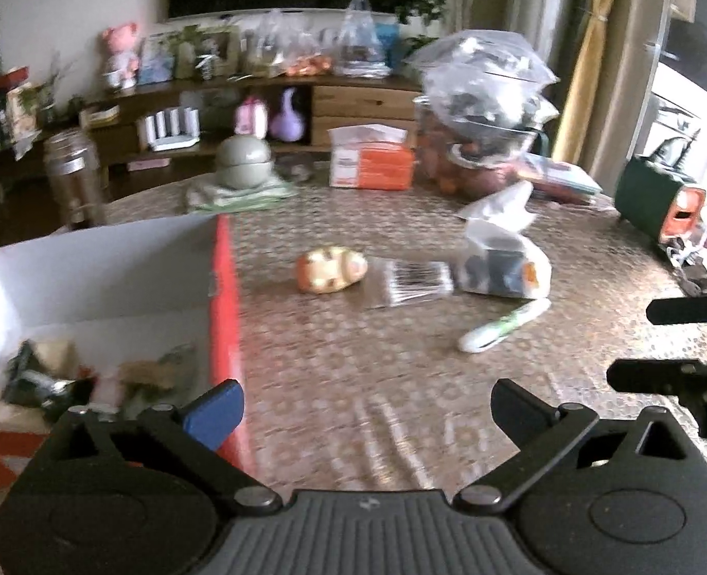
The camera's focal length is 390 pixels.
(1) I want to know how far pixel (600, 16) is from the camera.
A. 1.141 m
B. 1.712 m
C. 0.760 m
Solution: A
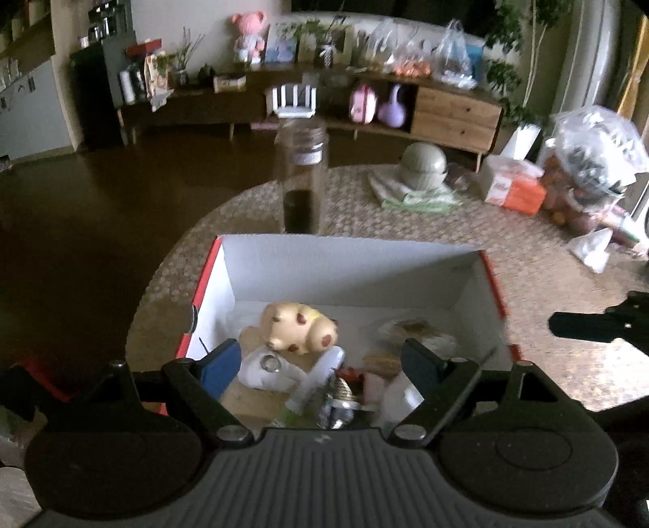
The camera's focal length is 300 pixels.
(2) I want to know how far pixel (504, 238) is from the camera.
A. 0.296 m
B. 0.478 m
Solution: B
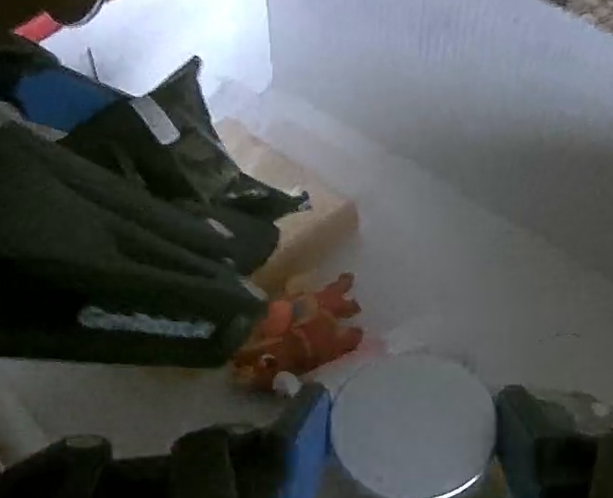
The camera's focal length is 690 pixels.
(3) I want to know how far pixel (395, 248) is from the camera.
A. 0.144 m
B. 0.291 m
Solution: B
